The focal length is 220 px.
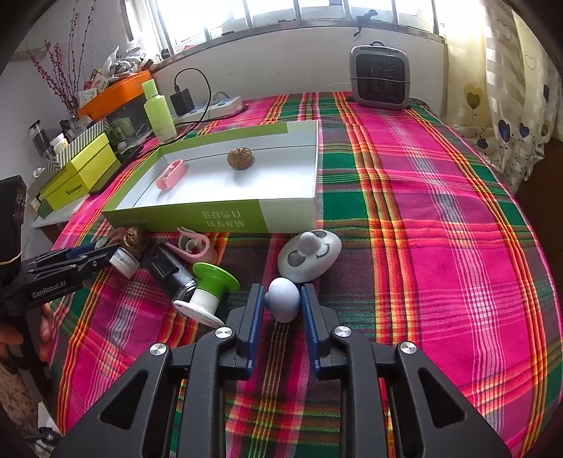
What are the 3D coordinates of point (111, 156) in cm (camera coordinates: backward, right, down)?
(-42.9, -45.9, -21.9)

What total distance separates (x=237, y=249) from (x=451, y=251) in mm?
171

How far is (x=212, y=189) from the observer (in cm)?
23.0

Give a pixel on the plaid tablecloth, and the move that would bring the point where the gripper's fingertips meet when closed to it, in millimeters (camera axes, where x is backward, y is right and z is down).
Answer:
(440, 211), offset (-26, 143, -59)

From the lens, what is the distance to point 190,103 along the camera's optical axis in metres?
0.461

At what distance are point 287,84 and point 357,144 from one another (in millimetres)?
442

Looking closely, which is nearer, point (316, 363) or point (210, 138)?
point (316, 363)

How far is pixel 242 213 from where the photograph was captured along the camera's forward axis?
0.517 feet

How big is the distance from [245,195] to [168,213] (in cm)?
7.7

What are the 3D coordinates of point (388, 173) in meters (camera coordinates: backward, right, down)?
(-0.197, 0.112, -0.064)

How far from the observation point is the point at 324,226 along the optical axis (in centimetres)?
16.7

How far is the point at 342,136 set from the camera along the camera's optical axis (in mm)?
263

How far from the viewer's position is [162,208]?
0.167 meters

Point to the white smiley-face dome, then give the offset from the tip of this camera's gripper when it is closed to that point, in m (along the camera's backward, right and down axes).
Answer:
(310, 255), offset (0.001, 0.017, -0.025)

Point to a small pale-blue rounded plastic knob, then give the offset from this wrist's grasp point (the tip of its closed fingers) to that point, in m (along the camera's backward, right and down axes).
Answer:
(283, 299), offset (0.016, 0.001, -0.003)

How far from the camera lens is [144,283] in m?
0.161

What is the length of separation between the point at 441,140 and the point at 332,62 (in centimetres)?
41.3

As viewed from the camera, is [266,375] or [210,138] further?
[210,138]

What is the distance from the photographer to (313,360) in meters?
0.069

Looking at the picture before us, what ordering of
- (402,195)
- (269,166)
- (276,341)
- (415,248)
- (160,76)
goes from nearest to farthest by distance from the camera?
(276,341) → (415,248) → (402,195) → (269,166) → (160,76)
